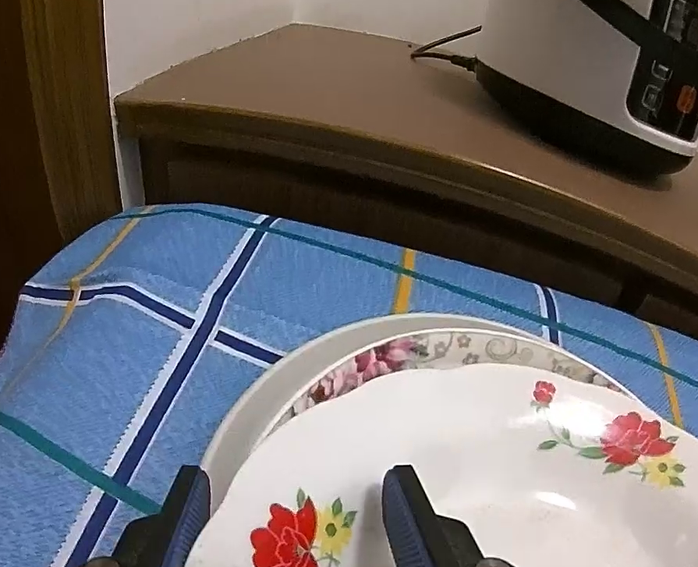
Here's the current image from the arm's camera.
Q1. how far behind the red-flower plate at <483, 518>, depth-wise, is the wooden cabinet at <366, 129>?
A) 30.6 centimeters
B) 15.1 centimeters
A1. B

Q2. If I'm looking through this camera, how far away is the pink-flower plate at <412, 355>?
A) 22.2 centimeters
B) 15.7 centimeters
A2. B

Q3. Ranking the spot at pixel <321, 399> and the spot at pixel <43, 252> by distance from the camera, which comes out farther?
A) the spot at pixel <43, 252>
B) the spot at pixel <321, 399>
A3. A

Q4. How far into the scene is the spot at pixel <610, 203>, counting from the camera?
A) 43.3 centimeters
B) 108.0 centimeters
C) 27.5 centimeters
D) 68.4 centimeters
A4. C

Q5. For my depth test, please say which of the spot at pixel <309, 439> and the rice cooker at <608, 34> is the farther object.
A) the rice cooker at <608, 34>
B) the spot at pixel <309, 439>
A5. A

Q6. Let me know the depth of the spot at pixel <89, 200>.
A) 14.9 centimeters
B) 8.0 centimeters
C) 27.8 centimeters
A6. C

Q7. Tell me the distance from the camera to the spot at pixel <258, 196>.
A) 31.6 centimeters
B) 21.2 centimeters
A7. A

Q8. What is the distance between the camera and the spot at pixel <537, 19>?
A) 11.8 centimeters
B) 18.4 centimeters
C) 44.8 centimeters
D) 28.7 centimeters
A8. D

